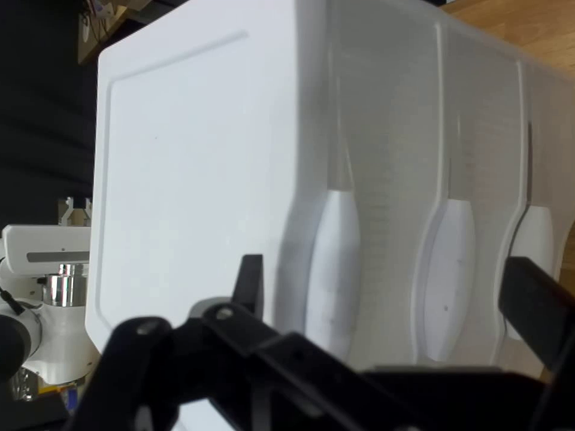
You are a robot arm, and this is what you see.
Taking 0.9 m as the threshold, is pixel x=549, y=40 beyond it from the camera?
No
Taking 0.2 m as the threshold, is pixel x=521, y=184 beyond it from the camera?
Yes
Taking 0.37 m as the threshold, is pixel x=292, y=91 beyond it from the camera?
No
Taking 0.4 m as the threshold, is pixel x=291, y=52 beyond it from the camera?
No
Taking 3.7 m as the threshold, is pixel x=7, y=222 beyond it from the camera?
No
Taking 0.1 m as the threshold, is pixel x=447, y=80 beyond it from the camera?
Yes
